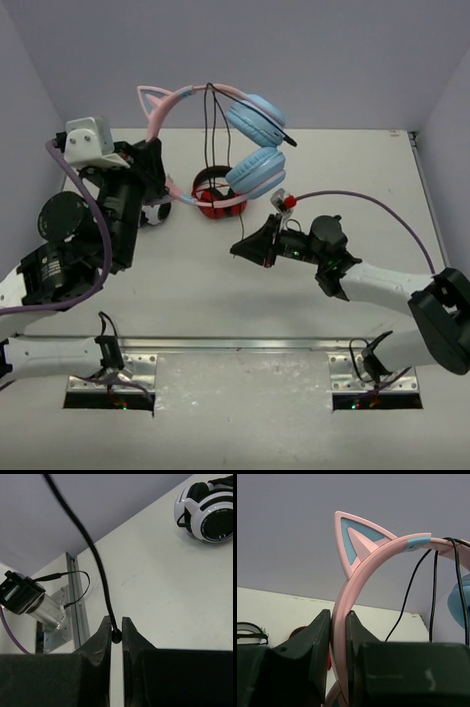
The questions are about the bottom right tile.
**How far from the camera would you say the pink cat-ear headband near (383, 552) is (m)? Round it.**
0.15 m

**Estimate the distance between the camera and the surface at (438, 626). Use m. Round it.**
1.00 m

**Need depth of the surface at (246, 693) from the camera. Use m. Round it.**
0.03 m

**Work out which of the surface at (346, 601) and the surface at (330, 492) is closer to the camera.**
the surface at (346, 601)

